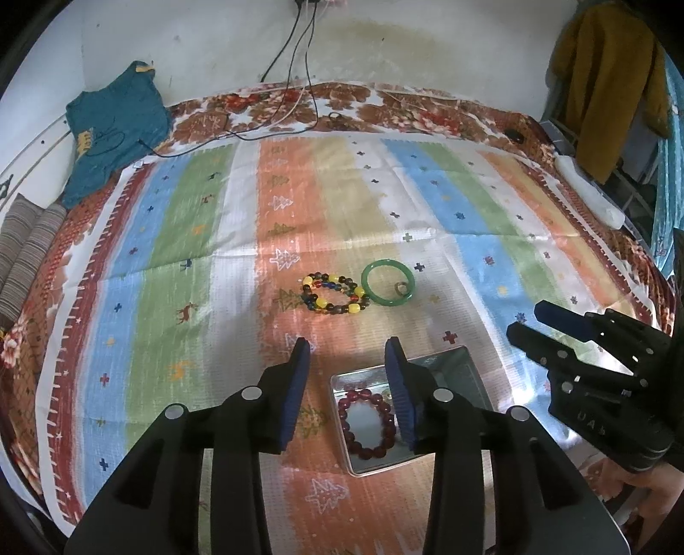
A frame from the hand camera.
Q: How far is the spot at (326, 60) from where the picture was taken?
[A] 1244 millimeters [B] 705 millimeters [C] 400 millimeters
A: [B]
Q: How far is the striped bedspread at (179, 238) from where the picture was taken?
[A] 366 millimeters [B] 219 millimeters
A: [A]
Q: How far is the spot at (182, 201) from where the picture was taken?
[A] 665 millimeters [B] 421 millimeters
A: [B]
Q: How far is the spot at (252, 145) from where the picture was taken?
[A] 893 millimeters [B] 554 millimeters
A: [B]
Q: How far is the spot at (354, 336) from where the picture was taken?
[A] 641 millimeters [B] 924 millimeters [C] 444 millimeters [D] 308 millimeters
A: [D]
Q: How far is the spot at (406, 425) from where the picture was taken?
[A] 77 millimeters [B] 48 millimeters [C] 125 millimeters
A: [A]
